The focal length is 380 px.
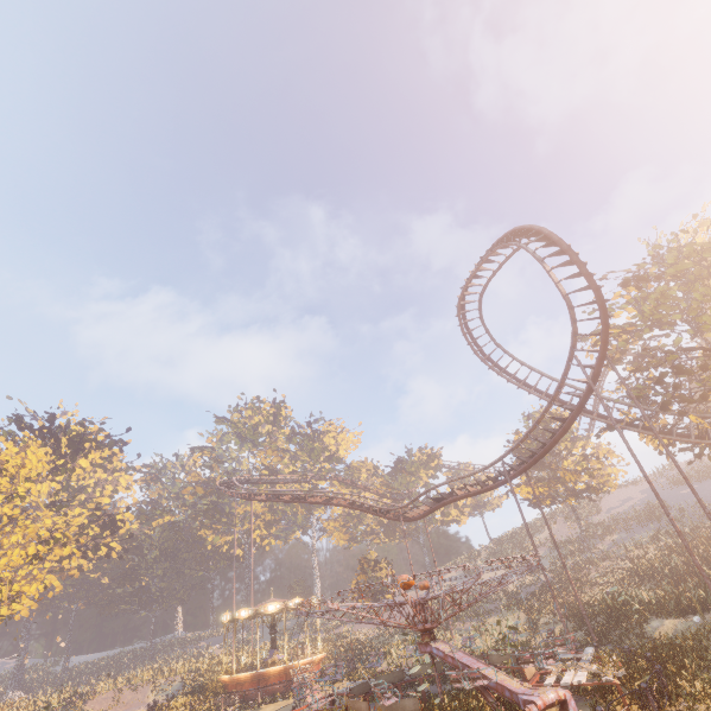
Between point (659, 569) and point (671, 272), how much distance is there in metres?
20.9

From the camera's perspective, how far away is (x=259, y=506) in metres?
63.4

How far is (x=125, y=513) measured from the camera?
47.1 meters

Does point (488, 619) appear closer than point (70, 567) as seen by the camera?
Yes

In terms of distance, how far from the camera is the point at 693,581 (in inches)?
898

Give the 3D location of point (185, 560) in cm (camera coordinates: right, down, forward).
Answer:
(-2890, 3497, 6571)

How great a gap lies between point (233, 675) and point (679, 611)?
89.5ft

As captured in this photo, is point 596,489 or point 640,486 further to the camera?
point 640,486

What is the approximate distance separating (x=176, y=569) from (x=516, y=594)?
52.6 meters

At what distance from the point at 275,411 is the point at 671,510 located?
2550 inches

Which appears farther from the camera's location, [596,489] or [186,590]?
[186,590]

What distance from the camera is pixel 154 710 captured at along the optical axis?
23.6 m

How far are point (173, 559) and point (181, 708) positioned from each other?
44385 millimetres

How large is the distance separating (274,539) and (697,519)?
61.3 m

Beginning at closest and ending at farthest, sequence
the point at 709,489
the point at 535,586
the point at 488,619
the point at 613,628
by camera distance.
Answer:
the point at 613,628 < the point at 488,619 < the point at 535,586 < the point at 709,489

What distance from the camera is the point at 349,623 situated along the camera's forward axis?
5121 centimetres

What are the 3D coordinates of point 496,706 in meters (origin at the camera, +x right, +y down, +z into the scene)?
(4.27, 10.60, 11.60)

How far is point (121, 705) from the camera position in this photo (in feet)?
118

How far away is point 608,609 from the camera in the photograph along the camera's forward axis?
21.6 m

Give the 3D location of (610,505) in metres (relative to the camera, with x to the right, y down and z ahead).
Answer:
(40.01, 23.40, 59.47)

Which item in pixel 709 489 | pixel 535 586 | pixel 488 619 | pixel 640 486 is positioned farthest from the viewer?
pixel 640 486

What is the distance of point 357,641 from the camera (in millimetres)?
36483

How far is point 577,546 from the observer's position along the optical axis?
45.0 metres
